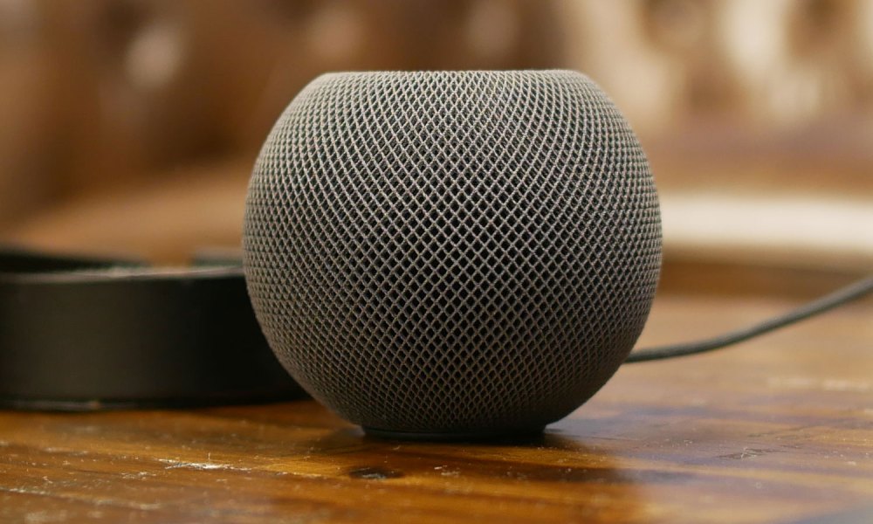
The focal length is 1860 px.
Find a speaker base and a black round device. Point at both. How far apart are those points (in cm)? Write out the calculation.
Speaker base: at (455, 437), depth ≈ 45.1 cm
Black round device: at (453, 245), depth ≈ 42.5 cm
Gap across the image ≈ 4.6 cm
Depth gap = 45.1 - 42.5 = 2.6 cm
Distance = sqrt(gap across the image^2 + depth gap^2) = sqrt(4.6^2 + 2.6^2) = 5.3 cm
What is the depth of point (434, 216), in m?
0.426
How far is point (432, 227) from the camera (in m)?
0.425
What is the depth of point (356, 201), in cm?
42.9
